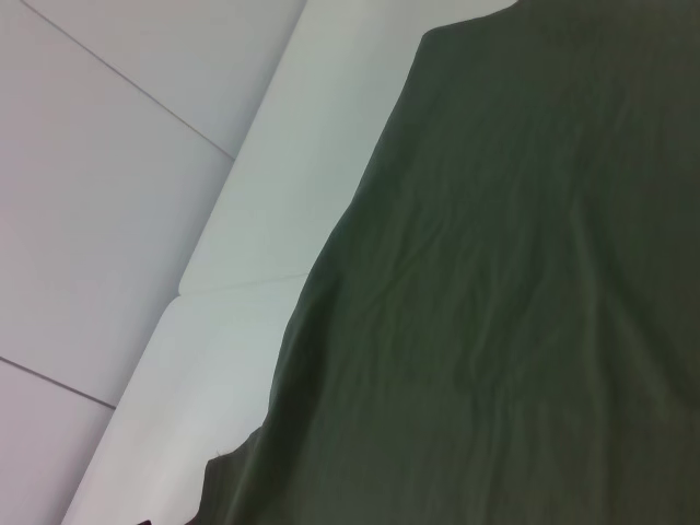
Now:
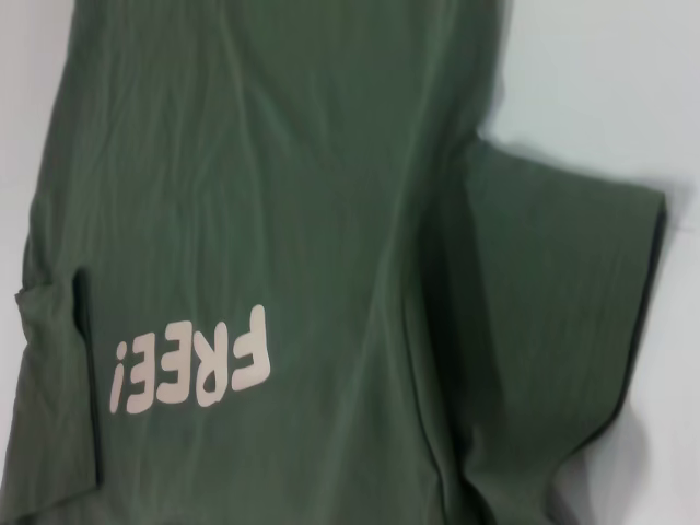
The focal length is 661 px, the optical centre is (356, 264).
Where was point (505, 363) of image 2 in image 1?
out of view
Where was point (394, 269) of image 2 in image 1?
out of view
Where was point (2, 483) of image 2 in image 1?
out of view
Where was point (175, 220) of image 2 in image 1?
[467, 413]
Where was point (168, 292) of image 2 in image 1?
[442, 498]
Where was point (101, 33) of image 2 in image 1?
[407, 173]
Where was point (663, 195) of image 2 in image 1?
out of view
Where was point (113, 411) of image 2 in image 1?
out of view
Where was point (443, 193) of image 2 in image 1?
out of view
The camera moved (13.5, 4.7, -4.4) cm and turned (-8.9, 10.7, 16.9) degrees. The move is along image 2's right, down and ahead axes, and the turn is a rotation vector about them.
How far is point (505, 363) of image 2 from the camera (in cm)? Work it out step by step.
Same point in image 1: out of view, so can't triangulate
Depth ≈ 27.6 cm
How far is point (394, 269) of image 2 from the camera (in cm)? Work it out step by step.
Same point in image 1: out of view, so can't triangulate
Depth ≈ 32.6 cm
